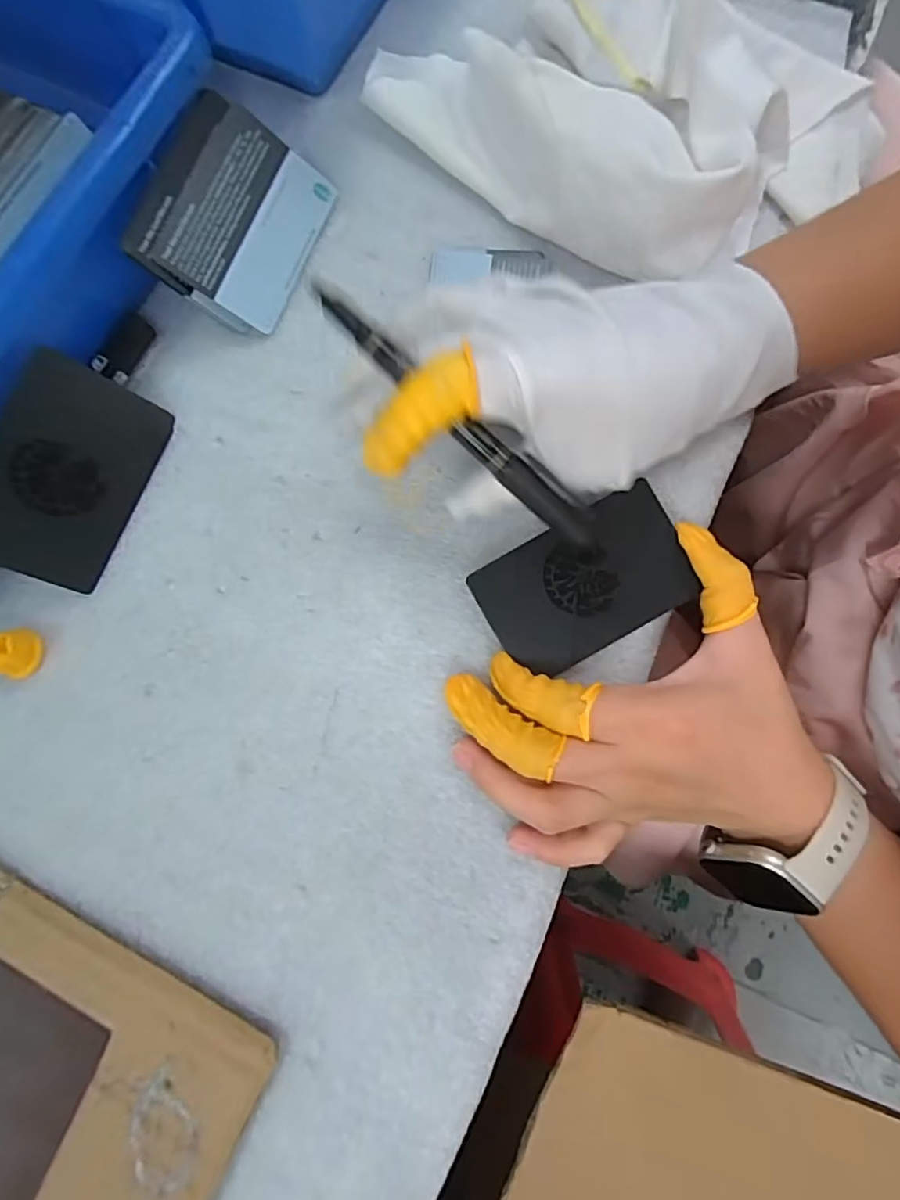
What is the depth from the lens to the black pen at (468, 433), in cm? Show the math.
Edge pixels: (319, 303), (596, 541)
Physical size parallel to the image plane ≈ 13.3 cm
Apparent size = √((596 - 319)² + (541 - 303)²) = 365 px
Focal length ≈ 590 px
Distance from the camera = focal length · physical size / apparent size = 590 · 13.3 / 365 = 21.5 cm
